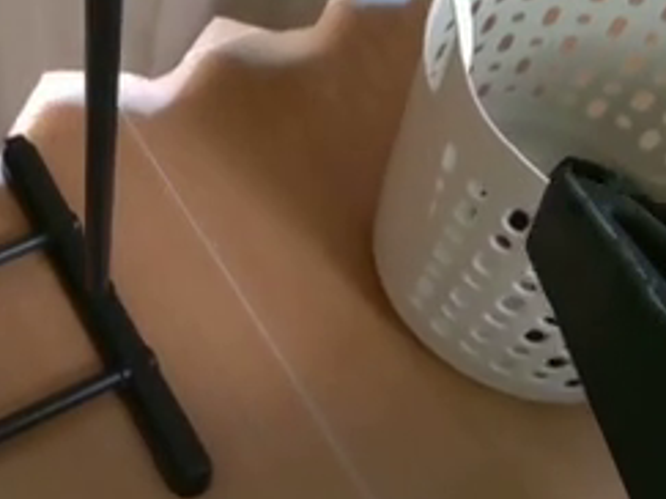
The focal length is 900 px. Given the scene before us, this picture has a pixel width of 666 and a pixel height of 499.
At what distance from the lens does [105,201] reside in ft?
2.279

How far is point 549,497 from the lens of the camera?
0.884 metres

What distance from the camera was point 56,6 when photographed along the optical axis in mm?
878

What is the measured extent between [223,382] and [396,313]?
19.4cm

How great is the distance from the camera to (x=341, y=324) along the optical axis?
92.3 cm

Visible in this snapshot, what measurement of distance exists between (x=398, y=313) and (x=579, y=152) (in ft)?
0.973

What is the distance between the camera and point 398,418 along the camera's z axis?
2.909ft

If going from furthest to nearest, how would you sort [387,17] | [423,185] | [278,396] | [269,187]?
1. [387,17]
2. [269,187]
3. [278,396]
4. [423,185]

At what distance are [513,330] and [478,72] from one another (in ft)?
1.001

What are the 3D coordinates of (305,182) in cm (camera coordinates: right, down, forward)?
(-3.5, -7.4, 100.6)

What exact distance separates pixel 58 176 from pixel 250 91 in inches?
9.99

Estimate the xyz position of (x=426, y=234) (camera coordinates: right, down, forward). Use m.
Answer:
(0.072, -0.013, 0.789)

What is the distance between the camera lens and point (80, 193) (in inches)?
36.54

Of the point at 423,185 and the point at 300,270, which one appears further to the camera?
the point at 300,270

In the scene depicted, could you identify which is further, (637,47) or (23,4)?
(637,47)

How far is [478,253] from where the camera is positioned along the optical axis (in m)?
0.743

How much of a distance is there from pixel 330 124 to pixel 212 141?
0.139 meters

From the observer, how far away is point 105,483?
786mm

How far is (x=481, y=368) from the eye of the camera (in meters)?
0.882

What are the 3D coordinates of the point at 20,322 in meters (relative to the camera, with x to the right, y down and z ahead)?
(-0.303, 0.070, 0.840)

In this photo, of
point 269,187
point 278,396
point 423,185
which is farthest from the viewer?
point 269,187

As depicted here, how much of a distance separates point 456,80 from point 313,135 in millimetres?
414

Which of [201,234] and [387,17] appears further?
[387,17]
